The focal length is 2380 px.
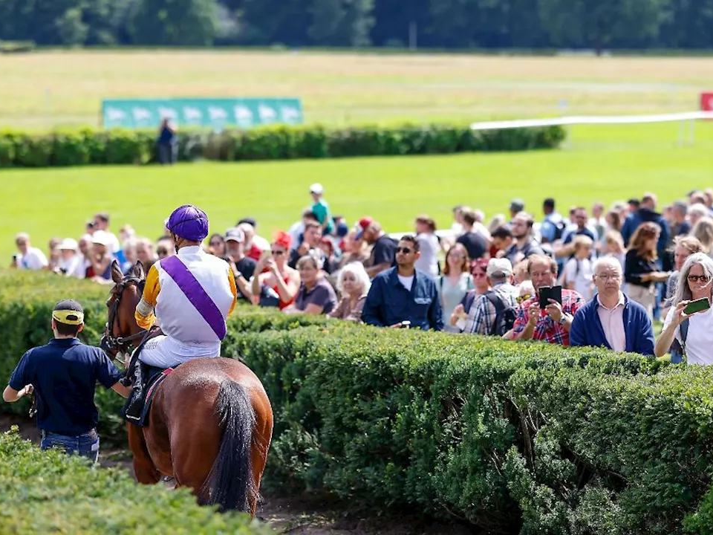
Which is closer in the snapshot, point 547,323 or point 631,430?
point 631,430

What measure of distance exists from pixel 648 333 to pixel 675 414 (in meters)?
3.40

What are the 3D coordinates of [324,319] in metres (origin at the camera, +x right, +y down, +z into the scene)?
(-0.24, 0.39, 17.77)

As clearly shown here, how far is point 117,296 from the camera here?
46.4ft

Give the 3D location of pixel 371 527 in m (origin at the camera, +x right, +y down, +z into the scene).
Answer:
(0.10, 1.66, 15.24)

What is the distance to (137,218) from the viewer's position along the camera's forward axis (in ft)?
158

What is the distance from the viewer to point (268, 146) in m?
66.2

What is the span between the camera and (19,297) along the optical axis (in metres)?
20.8

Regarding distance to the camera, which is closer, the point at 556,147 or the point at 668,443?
the point at 668,443

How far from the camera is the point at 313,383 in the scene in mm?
15397

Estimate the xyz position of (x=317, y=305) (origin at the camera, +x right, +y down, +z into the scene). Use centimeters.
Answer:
(-33, 33, 2041)

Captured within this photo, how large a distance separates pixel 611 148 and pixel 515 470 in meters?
57.8

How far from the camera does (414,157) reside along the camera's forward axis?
67357 mm

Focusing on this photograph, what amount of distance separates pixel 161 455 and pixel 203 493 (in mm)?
1294

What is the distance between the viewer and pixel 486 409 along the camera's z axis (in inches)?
533

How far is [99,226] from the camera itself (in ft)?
102

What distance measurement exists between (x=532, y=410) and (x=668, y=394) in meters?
1.53

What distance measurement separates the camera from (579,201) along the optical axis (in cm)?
5234

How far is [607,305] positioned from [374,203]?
37656mm

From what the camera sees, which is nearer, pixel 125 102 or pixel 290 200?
pixel 290 200

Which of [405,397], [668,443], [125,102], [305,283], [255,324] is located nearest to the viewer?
[668,443]

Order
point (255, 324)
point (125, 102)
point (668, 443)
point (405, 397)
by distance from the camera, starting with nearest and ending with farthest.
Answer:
point (668, 443), point (405, 397), point (255, 324), point (125, 102)

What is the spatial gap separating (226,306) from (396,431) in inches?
88.1
